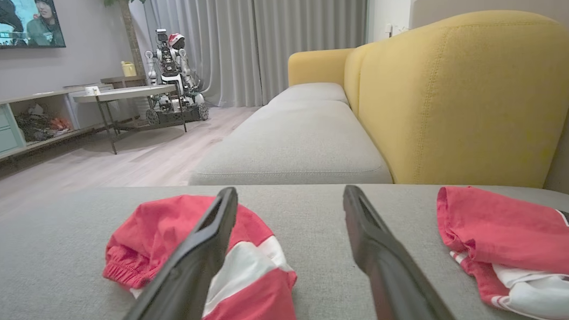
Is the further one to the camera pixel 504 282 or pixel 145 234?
pixel 145 234

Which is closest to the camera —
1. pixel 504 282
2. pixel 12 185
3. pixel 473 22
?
pixel 504 282

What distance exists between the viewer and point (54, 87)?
248.0 centimetres

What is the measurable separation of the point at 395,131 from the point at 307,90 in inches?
61.23

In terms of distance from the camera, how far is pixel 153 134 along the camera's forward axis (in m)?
2.651

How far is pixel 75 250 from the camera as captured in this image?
13.98 inches

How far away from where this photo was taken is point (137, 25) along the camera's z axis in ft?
11.757

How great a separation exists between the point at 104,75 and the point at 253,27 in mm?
1949

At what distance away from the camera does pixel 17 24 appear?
2.107 m

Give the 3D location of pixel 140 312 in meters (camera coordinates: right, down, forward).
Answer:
(-0.033, 0.035, 0.058)

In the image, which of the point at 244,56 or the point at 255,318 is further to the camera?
the point at 244,56

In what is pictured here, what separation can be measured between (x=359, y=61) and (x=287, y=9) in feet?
7.744

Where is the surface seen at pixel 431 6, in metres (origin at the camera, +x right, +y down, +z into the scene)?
(0.747, -0.783, 1.358)

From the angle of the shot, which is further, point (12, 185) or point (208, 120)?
point (208, 120)

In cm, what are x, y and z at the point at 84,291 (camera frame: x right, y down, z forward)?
(-22.4, 14.7, 28.7)

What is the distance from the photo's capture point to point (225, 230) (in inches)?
3.56

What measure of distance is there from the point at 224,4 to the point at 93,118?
2.287 m

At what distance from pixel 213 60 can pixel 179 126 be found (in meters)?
1.489

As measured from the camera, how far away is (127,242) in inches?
11.42

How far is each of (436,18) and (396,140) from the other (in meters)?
0.970

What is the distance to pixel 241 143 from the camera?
874 mm

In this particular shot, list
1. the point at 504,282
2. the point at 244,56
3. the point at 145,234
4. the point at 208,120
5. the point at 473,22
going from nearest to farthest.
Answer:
the point at 504,282 < the point at 145,234 < the point at 473,22 < the point at 208,120 < the point at 244,56

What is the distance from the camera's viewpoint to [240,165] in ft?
2.387
